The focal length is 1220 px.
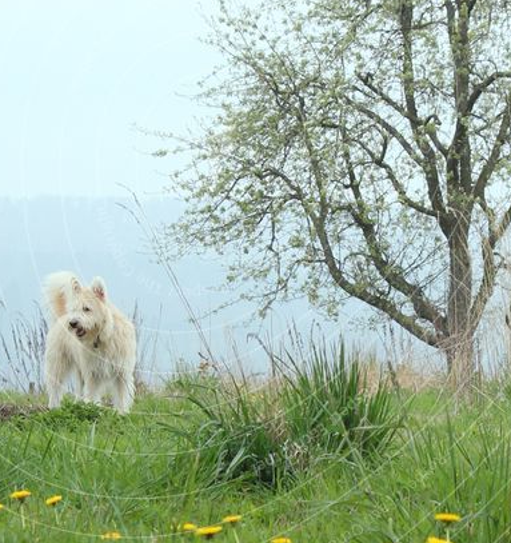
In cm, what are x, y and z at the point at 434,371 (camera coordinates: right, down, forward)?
(155, 86, 1073)

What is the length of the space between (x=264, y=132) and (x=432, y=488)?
1484cm

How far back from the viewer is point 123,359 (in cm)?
1138

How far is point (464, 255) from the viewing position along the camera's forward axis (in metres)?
15.8

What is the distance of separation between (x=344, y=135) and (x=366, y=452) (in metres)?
14.0

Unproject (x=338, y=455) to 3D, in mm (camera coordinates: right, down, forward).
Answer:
(418, 931, 6304)

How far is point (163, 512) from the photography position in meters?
5.77

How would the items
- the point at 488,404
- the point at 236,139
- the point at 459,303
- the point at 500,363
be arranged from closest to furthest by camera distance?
the point at 488,404, the point at 500,363, the point at 459,303, the point at 236,139

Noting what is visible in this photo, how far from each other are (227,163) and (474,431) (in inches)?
549

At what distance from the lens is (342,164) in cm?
2017

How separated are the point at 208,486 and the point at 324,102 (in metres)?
14.0

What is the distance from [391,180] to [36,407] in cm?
1131

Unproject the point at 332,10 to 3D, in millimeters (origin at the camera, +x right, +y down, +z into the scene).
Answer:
(1288, -4339, 20149)

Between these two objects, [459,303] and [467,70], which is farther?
[467,70]

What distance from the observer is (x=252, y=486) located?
627 centimetres

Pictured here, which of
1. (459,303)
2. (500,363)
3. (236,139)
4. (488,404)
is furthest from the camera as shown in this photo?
(236,139)

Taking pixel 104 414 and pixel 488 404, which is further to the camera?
pixel 104 414

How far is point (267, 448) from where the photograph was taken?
644cm

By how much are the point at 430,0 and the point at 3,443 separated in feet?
50.3

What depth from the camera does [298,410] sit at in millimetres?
6642

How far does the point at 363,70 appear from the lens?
2010cm

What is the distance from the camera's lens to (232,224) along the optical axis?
1969cm
